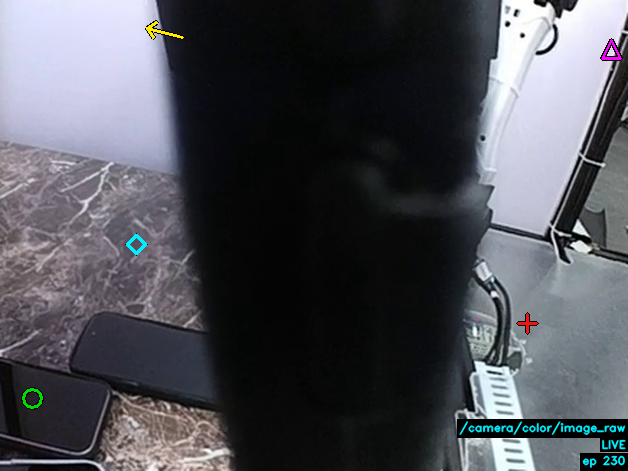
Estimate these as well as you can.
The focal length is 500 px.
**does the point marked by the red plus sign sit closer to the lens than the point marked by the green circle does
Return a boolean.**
False

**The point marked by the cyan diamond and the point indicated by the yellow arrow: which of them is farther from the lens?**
The point indicated by the yellow arrow

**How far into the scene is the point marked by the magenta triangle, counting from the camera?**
Approx. 23.3 inches

